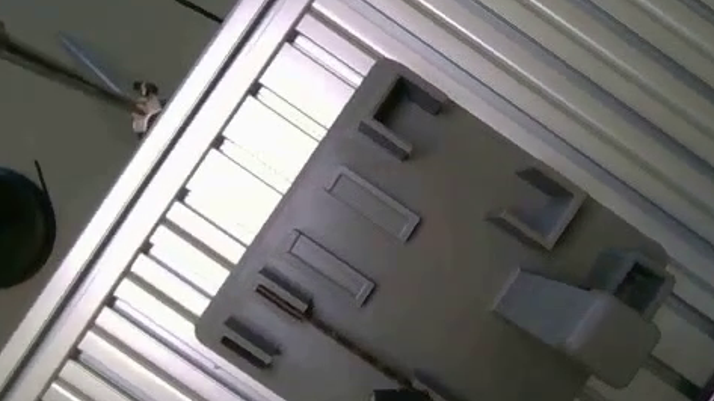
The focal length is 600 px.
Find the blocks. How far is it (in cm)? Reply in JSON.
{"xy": [577, 312], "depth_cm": 23.6}
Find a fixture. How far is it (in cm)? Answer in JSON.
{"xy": [470, 238], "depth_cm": 35.9}
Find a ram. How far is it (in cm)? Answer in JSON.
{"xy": [364, 356], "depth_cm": 35.5}
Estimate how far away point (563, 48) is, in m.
0.364
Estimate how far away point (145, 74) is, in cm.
115.3
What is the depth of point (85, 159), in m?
1.154
